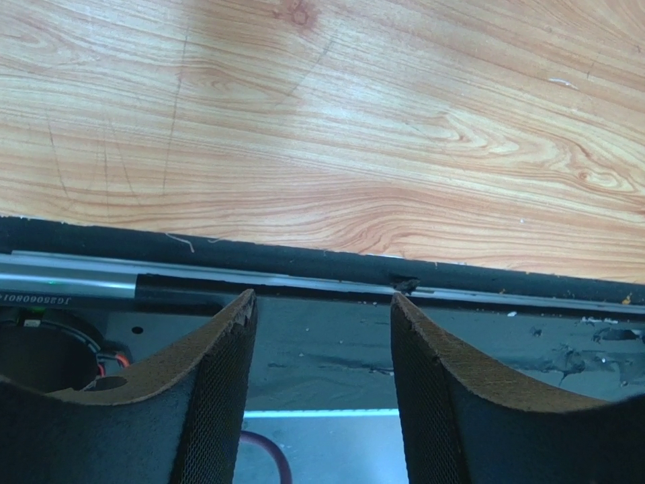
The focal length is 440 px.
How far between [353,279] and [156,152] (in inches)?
5.81

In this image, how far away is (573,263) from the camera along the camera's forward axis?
0.299m

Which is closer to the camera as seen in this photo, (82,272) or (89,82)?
(89,82)

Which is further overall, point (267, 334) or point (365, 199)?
point (267, 334)

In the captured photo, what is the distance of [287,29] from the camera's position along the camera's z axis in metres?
0.174

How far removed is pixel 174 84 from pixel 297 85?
5.1 cm

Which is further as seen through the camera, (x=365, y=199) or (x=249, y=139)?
(x=365, y=199)

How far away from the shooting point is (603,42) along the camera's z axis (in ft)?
0.663

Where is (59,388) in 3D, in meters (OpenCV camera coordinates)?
(-0.125, 0.069, 0.205)

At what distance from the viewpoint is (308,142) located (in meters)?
0.207

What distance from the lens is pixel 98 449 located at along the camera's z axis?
0.165ft

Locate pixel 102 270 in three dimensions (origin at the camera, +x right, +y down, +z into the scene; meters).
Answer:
(-0.121, 0.016, 0.238)

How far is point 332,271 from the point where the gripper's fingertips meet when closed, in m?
0.128

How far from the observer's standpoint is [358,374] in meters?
0.325

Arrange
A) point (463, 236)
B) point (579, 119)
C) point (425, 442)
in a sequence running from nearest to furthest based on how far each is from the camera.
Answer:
point (425, 442) < point (579, 119) < point (463, 236)

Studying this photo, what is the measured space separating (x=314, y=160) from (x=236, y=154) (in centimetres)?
3.7

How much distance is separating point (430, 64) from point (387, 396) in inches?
10.04

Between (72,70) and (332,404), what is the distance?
281 mm

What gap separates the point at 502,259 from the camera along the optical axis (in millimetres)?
284

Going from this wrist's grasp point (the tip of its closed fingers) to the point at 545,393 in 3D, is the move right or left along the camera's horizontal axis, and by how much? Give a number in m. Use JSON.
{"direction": "right", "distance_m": 0.036}

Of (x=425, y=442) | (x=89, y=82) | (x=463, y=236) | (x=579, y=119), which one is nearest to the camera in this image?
(x=425, y=442)

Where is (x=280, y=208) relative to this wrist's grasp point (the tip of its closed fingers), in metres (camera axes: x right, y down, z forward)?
(-0.022, -0.038, 0.078)

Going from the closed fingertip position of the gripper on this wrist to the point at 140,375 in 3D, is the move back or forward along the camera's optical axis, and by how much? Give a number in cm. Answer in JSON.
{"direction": "back", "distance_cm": 7.0}

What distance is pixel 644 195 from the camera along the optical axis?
271 millimetres

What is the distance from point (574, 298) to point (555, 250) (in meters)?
0.083

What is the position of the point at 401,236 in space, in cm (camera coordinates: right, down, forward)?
(4.6, -0.3, 25.5)

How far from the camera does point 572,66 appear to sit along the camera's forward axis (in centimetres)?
20.7
